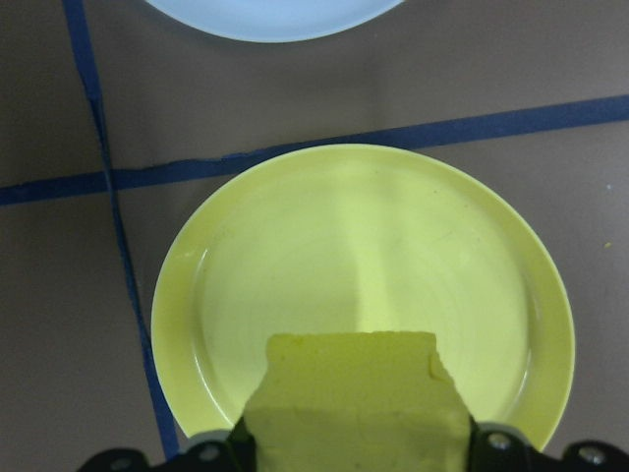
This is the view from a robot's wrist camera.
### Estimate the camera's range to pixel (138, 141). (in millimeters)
233 millimeters

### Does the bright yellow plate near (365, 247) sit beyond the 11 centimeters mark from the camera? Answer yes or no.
yes

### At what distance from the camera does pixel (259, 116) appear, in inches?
8.7 inches

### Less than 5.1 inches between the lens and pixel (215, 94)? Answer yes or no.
no

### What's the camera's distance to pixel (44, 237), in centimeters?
25.0 centimeters

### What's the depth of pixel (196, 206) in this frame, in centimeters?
23.4 centimeters

